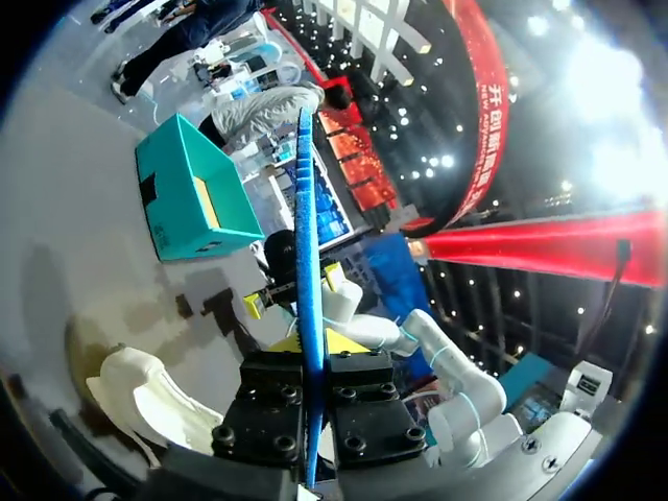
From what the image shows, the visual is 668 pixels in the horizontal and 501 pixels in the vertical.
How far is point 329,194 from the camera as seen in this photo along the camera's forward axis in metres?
6.075

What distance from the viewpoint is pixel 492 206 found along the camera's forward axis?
10.816ft

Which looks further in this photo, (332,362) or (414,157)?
(414,157)

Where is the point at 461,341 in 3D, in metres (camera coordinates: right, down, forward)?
(3.922, 2.672, 5.160)

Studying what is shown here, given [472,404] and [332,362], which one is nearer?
[332,362]

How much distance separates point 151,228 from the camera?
0.339 metres

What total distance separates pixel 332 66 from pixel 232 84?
10.657ft

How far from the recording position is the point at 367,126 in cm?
584.1

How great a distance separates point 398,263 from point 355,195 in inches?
144.99

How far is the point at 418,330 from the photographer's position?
0.658 metres

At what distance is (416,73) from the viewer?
321.3 cm

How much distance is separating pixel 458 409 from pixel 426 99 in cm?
502.6

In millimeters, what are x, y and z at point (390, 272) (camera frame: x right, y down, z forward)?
(824, 296, 2769)

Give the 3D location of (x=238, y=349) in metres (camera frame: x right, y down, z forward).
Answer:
(-0.227, 0.254, 0.494)

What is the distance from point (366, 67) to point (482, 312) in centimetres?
700.0

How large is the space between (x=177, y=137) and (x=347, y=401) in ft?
1.633

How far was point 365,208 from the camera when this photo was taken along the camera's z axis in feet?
19.807

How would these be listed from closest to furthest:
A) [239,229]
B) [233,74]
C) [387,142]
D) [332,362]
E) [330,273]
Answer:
1. [332,362]
2. [330,273]
3. [239,229]
4. [233,74]
5. [387,142]

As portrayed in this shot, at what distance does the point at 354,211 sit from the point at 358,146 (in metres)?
1.963

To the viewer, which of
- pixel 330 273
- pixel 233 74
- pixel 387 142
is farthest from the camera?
pixel 387 142

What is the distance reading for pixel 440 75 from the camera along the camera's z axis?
8.931ft

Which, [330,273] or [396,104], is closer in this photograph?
[330,273]

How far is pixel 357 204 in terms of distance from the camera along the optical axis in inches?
238.01
